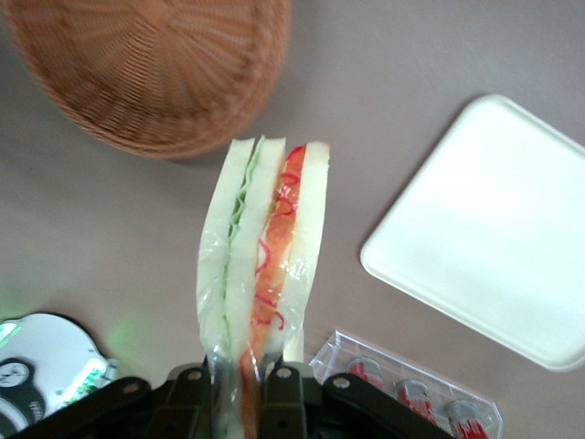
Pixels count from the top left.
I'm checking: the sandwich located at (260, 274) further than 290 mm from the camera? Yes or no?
No
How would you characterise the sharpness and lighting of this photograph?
The image is slightly soft, with diffuse indoor lighting.
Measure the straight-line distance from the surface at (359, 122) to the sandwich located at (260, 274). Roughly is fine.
About 326 mm.
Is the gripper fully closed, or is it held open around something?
The gripper is partly open, with its jaws closed around the wrapped sandwich.
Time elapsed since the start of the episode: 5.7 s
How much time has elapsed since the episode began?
The elapsed time is 5.7 seconds.
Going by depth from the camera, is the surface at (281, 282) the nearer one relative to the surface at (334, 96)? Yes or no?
Yes
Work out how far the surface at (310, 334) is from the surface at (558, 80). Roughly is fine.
Close to 461 mm.
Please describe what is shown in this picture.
A dark robotic gripper holds a wrapped sandwich above a grey surface, on which there are a woven basket, a white tray, a clear container of red and silver cylindrical items, and a white object with glowing green lights.
